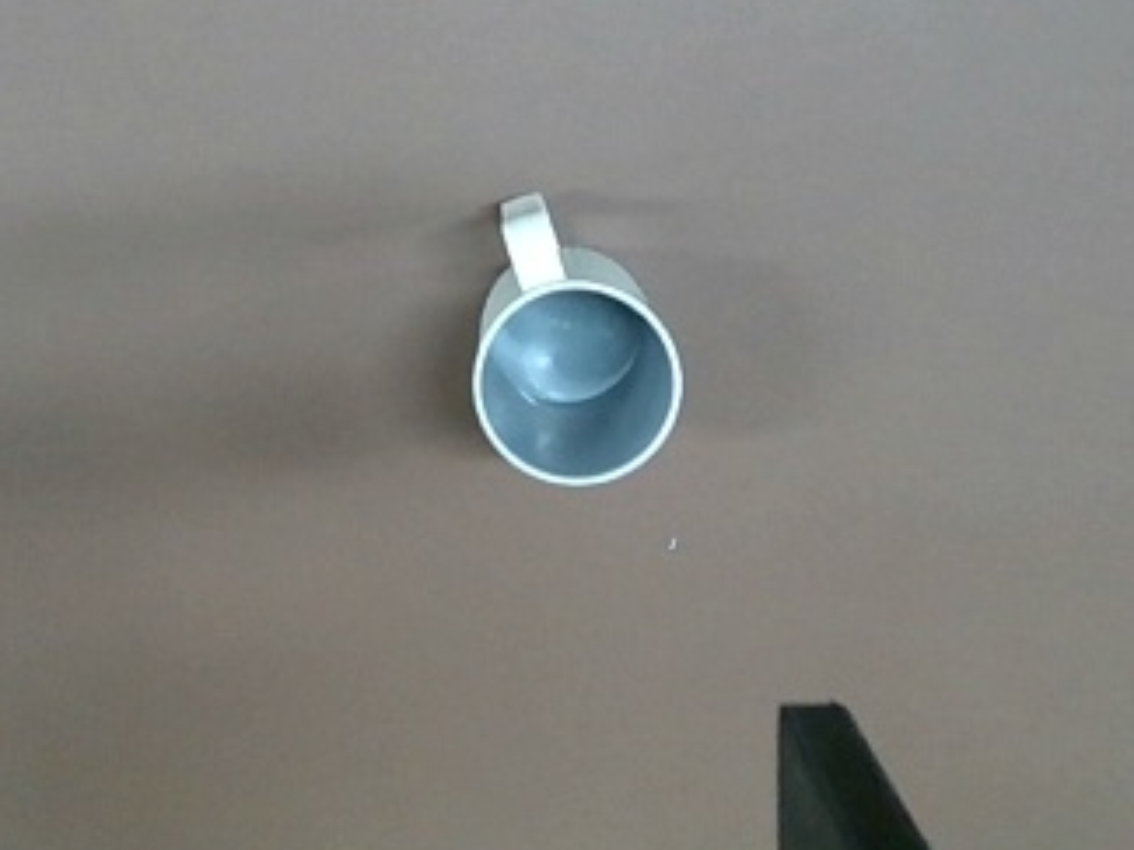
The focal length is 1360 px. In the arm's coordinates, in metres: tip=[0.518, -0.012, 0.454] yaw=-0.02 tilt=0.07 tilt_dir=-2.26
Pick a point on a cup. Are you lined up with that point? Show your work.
Cup: at (579, 369)
Spot straight below the gripper: (484, 197)
Gap right in the picture ≈ 0.042 m
Gap up in the picture ≈ -0.075 m
Picture right, in the arm's axes = (cos(yaw), sin(yaw)) = (cos(-0.02), sin(-0.02)) = (1.000, -0.020)
Picture up, in the arm's axes = (-sin(yaw), cos(yaw)) = (0.020, 1.000)
Move = gap right · picture right + gap up · picture up = 0.042 · (1.000, -0.020) + (-0.075) · (0.020, 1.000) = (0.041, -0.076) m
New position = tip + move = (0.518, -0.012) + (0.041, -0.076) = (0.559, -0.088) m
Length of the move = √(0.041² + (-0.076)²) = 0.086 m
Lined up (within 0.02 m)? 0.086 ≥ 0.02, so no
